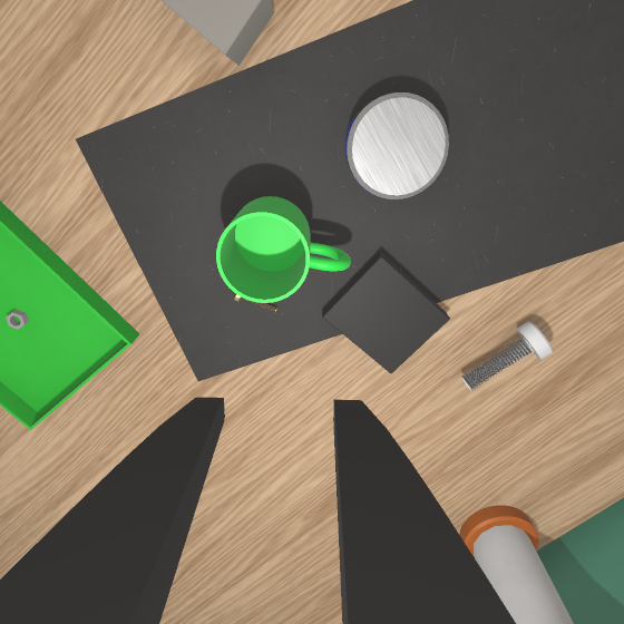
Prompt: Of the two, the nut at x=15, y=322 and the can at x=397, y=145, which one is farther back? Answer in a sentence.
Response: Of the nut at x=15, y=322 and the can at x=397, y=145, the one farther from the camera is the nut.

Prompt: Estimate the distance that separates the mug at x=271, y=251 and the nut at x=15, y=322. Answer in centimeters. Roughly is fine. Answer in a sentence.
Response: The distance separating the mug at x=271, y=251 and the nut at x=15, y=322 is roughly 27cm.

Prompt: Measure the box at x=384, y=313 to the point at x=54, y=207, straight line. Answer in centimeters. Roughly is fine. Answer in a sentence.
Response: The segment joining the box at x=384, y=313 and the point at x=54, y=207 has a length of 33cm.

Prompt: Work out how far the bolt at x=263, y=305 is from the camera's viewpoint. Answer in centimeters. Roughly is fine. Answer in a sentence.
Response: Relative to the camera, the bolt at x=263, y=305 sits at a depth of 49cm.

Prompt: Tell me the distance between the camera and the mug at x=271, y=251. Answer in centimeters. Roughly is fine. Answer in a sentence.
Response: The estimated depth of the mug at x=271, y=251 from the camera is 47cm.

